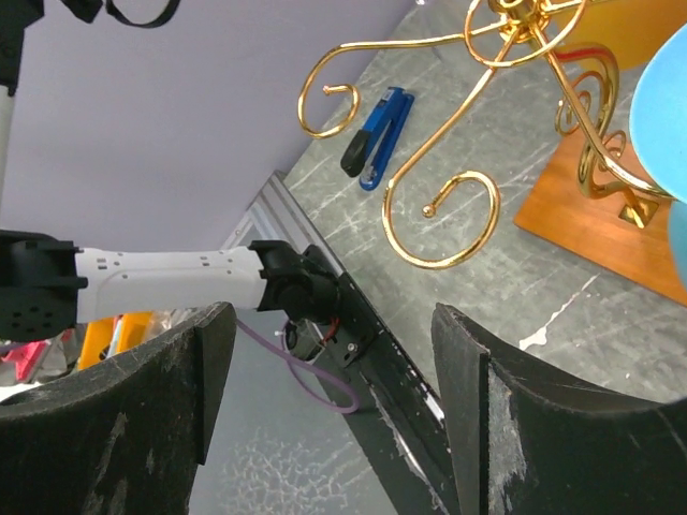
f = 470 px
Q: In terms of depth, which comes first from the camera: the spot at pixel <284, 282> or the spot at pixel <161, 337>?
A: spot at pixel <161, 337>
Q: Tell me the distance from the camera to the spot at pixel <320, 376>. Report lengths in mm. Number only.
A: 648
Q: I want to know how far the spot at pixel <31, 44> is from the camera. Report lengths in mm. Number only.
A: 576
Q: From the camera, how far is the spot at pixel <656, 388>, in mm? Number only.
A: 400
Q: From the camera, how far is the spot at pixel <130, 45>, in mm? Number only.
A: 620
